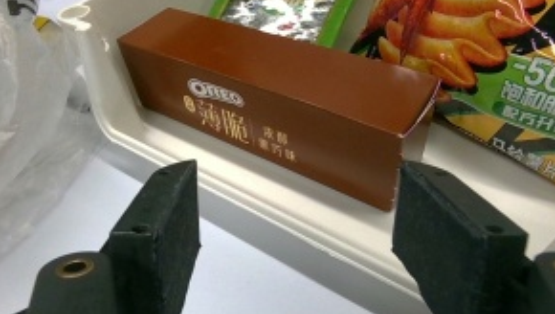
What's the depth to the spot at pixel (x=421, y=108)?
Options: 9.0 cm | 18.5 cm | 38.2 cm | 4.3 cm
18.5 cm
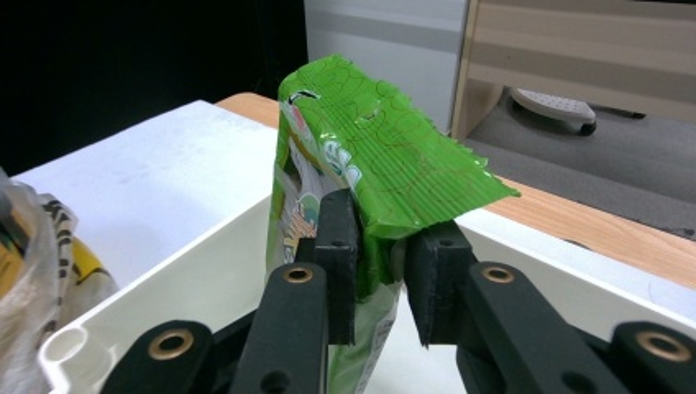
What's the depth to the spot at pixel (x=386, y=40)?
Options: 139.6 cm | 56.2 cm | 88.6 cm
139.6 cm
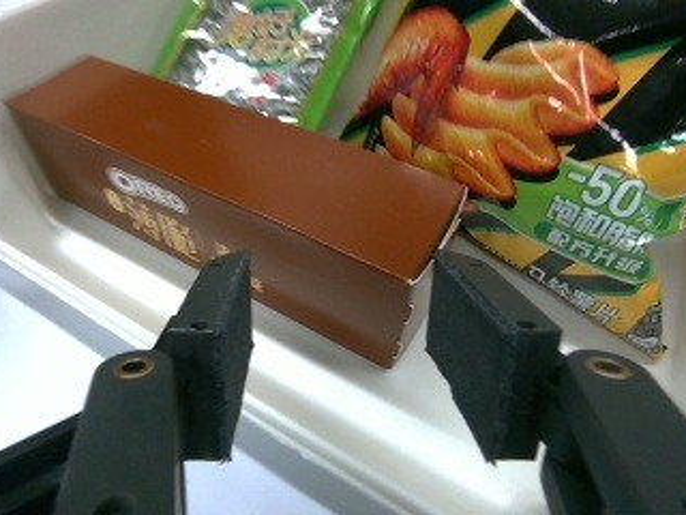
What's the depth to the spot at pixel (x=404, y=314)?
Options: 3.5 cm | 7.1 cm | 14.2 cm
14.2 cm
